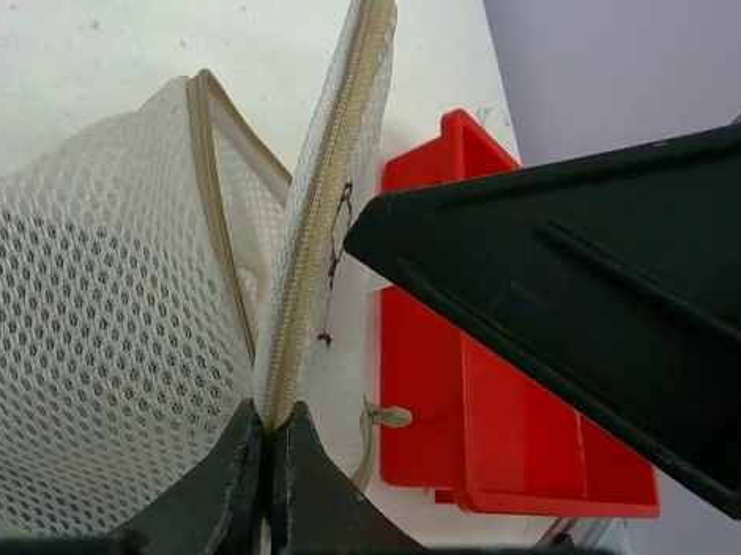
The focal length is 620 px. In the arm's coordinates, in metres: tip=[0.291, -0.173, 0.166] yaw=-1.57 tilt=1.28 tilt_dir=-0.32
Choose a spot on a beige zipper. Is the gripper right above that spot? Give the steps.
Beige zipper: at (363, 65)
Going straight down, the gripper lands at: (182, 422)
Offset right in the image ≈ -0.023 m (as if seen from straight overhead; perspective puts the point's pixel right of the landing spot)
Offset up in the image ≈ 0.062 m
Image right, in the arm's axes = (cos(yaw), sin(yaw)) = (cos(-1.57), sin(-1.57)) = (0.001, -1.000)
Image up, in the arm's axes = (-sin(yaw), cos(yaw)) = (1.000, 0.001)
Move = offset right × image right + offset up × image up = -0.023 × (0.001, -1.000) + 0.062 × (1.000, 0.001) = (0.062, 0.023) m
Goal = tip + move = (0.291, -0.173) + (0.062, 0.023) = (0.353, -0.150) m
Length of the move = √(0.062² + 0.023²) = 0.066 m
Lined up (within 0.02 m)? 0.066 ≥ 0.02, so no
